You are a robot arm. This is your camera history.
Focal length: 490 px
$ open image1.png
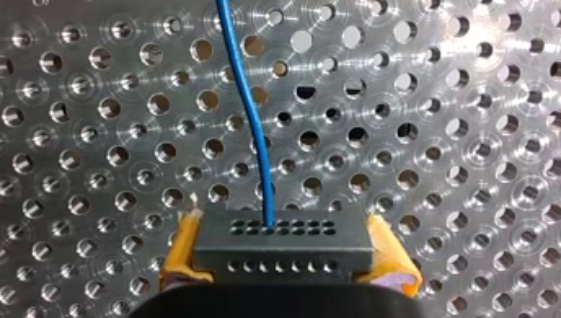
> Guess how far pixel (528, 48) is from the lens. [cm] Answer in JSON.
{"answer_cm": 19.3}
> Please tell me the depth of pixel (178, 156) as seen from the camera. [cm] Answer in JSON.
{"answer_cm": 20.5}
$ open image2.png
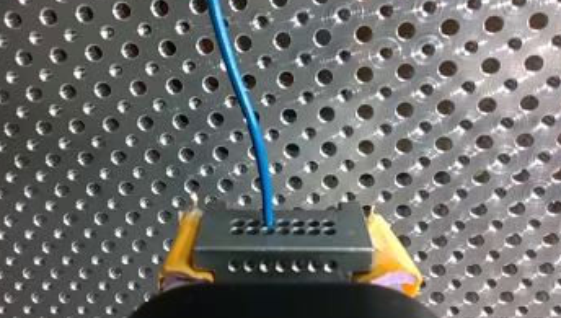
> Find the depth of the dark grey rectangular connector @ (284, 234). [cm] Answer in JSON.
{"answer_cm": 12.0}
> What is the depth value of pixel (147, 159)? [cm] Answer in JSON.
{"answer_cm": 28.2}
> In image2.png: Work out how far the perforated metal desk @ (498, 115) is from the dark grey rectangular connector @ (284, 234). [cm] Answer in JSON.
{"answer_cm": 17.5}
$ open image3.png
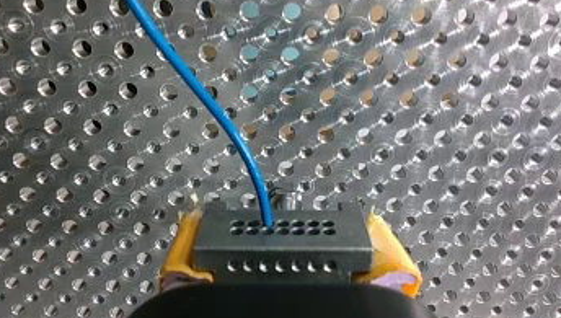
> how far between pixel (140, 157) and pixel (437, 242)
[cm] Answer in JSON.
{"answer_cm": 17.2}
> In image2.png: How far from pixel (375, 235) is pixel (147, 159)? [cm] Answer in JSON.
{"answer_cm": 18.7}
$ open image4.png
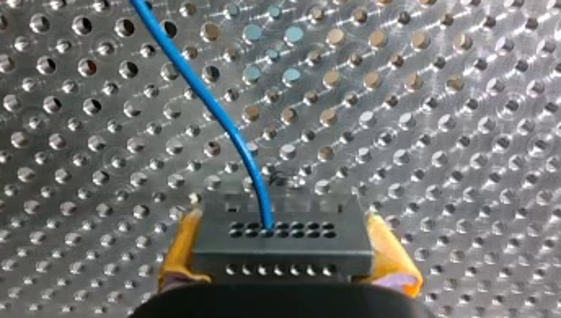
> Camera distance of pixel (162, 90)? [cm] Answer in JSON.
{"answer_cm": 24.6}
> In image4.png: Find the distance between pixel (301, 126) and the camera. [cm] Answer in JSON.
{"answer_cm": 25.4}
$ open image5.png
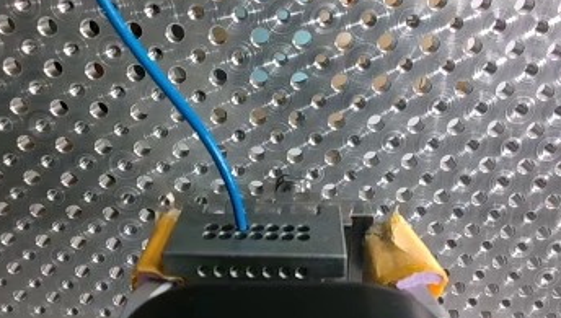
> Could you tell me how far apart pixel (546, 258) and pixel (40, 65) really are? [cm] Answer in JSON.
{"answer_cm": 29.2}
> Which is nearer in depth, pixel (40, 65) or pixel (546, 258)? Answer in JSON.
{"answer": "pixel (40, 65)"}
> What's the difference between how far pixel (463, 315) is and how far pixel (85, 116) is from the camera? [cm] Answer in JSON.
{"answer_cm": 5.0}
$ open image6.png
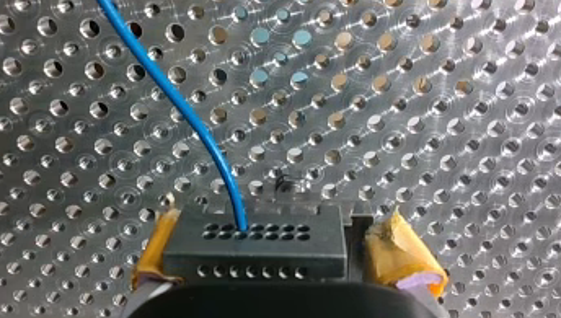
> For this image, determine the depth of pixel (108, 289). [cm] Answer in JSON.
{"answer_cm": 29.5}
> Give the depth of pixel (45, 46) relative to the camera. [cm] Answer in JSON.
{"answer_cm": 23.7}
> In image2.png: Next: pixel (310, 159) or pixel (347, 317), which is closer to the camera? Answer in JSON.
{"answer": "pixel (347, 317)"}
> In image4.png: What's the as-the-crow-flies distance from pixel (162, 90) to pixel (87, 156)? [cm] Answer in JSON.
{"answer_cm": 5.7}
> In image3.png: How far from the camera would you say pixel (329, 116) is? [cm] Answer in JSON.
{"answer_cm": 25.2}
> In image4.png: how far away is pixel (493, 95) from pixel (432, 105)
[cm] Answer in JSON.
{"answer_cm": 3.0}
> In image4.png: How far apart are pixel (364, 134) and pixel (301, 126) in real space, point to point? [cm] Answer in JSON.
{"answer_cm": 3.3}
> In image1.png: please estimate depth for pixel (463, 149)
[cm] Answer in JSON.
{"answer_cm": 20.3}
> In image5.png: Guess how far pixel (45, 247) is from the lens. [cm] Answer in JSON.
{"answer_cm": 28.3}
